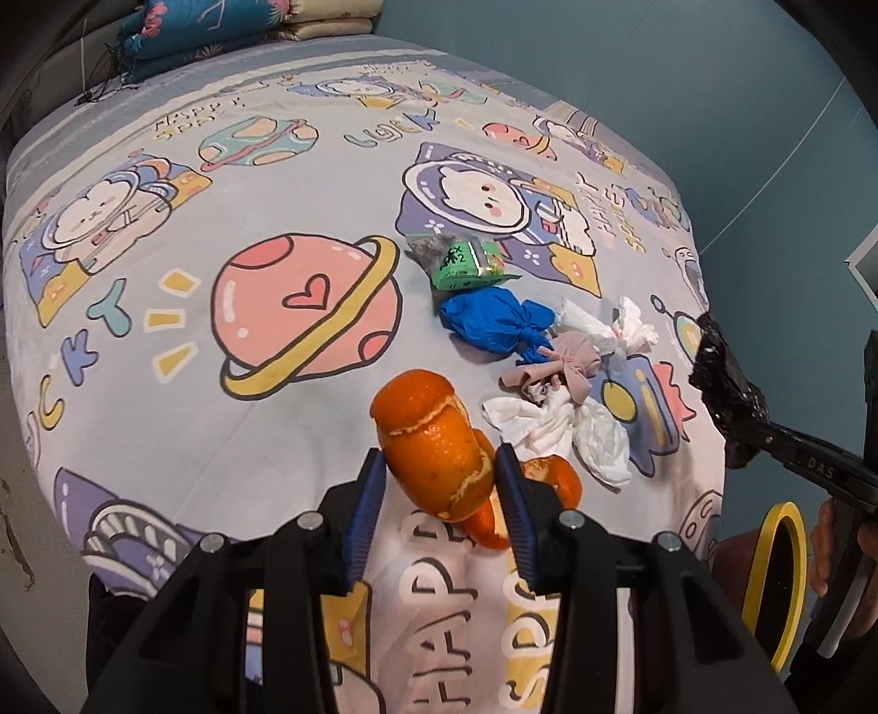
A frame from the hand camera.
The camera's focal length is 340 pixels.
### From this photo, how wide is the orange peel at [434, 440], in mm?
32 mm

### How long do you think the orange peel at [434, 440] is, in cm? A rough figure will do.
6 cm

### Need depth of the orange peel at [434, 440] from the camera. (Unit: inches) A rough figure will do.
4 in

